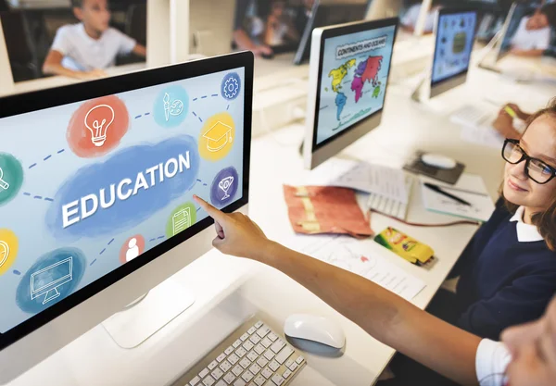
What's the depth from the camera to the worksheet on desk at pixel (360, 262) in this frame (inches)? Looks like 49.5in.
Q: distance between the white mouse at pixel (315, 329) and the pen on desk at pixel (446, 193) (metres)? Looks like 0.657m.
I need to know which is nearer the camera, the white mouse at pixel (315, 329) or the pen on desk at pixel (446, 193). That would be the white mouse.
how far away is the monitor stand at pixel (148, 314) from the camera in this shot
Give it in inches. Estimated at 43.0in.
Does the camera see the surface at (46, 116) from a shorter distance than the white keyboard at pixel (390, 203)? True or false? true
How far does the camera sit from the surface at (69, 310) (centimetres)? The camera is 91.3cm from the surface at (69, 310).
